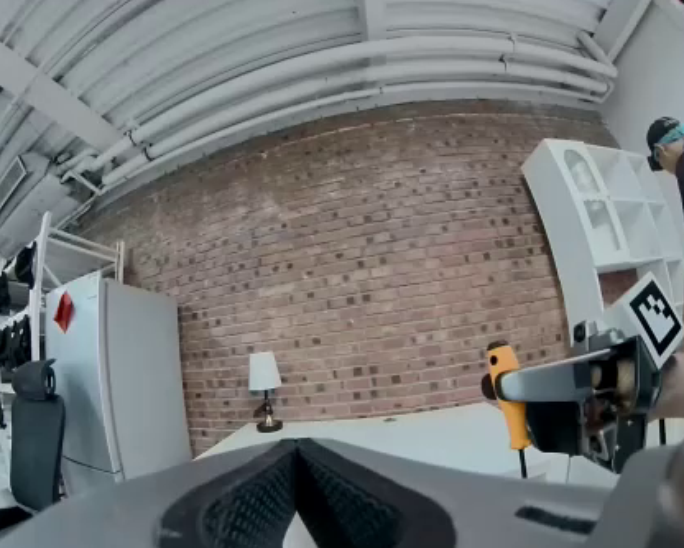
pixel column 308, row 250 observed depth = 1349 millimetres
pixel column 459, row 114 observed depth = 1563 millimetres
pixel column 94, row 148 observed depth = 1236 millimetres
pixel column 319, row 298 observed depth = 1279 millimetres
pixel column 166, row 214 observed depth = 1504 millimetres
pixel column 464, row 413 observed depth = 1006 millimetres
